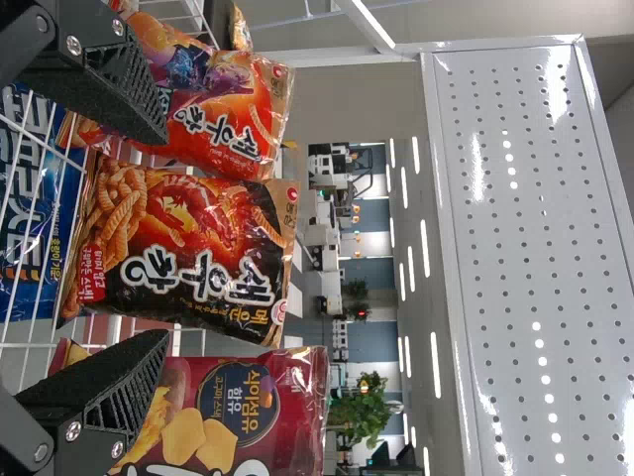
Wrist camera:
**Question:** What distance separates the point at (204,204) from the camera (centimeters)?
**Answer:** 36.4 cm

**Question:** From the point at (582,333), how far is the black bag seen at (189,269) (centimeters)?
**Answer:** 36.6 cm

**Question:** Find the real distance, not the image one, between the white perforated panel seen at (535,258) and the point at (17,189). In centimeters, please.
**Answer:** 49.4 cm

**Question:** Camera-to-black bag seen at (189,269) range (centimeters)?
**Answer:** 35.4 cm

